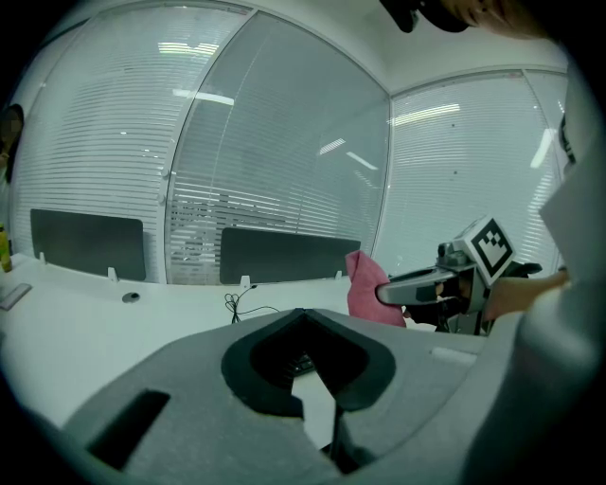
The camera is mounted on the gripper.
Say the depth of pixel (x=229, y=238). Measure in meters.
0.514 m

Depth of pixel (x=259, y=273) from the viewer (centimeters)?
61.0 cm

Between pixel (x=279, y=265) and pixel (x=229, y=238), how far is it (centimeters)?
25.6 cm

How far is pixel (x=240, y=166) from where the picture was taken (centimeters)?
51.5 cm

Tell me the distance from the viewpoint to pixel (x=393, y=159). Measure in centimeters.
93.7 cm

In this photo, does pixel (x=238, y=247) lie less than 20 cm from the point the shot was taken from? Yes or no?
No

